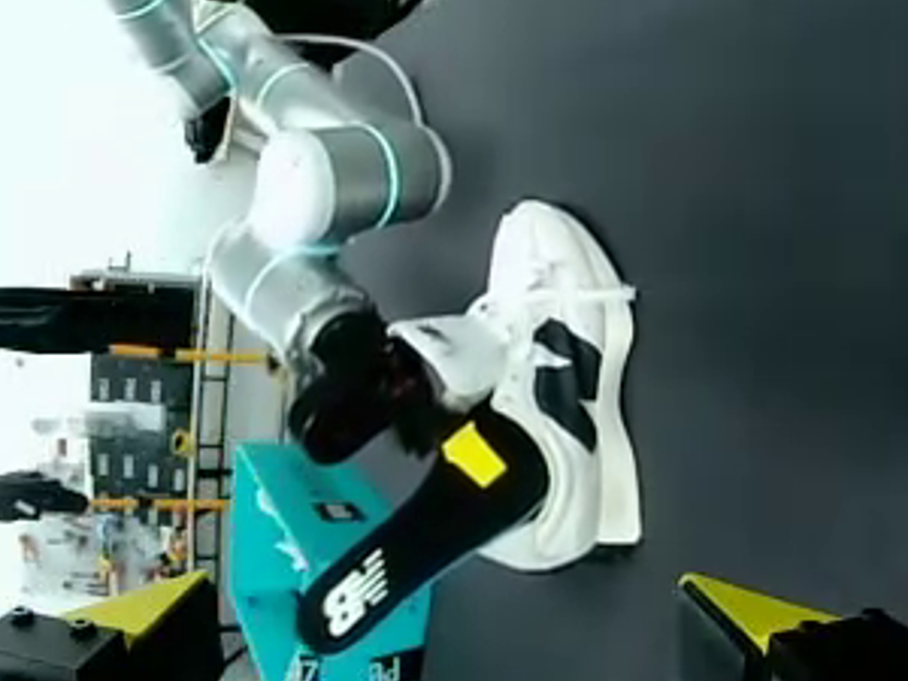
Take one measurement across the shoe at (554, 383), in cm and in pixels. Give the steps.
Actual span: about 27.7 cm
Endpoints: (549, 206), (560, 563)
Span in the image = sqrt((560 - 549)^2 + (563 - 206)^2) = 357 px
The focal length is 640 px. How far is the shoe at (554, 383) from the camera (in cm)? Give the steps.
Depth = focal length * actual span / span in the image = 640 * 27.7 / 357 = 49.7 cm
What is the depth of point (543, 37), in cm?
58.3
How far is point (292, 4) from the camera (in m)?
2.100
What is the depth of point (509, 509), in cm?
41.4
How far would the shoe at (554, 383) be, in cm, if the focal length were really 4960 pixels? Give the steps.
Depth = focal length * actual span / span in the image = 4960 * 27.7 / 357 = 384.9 cm
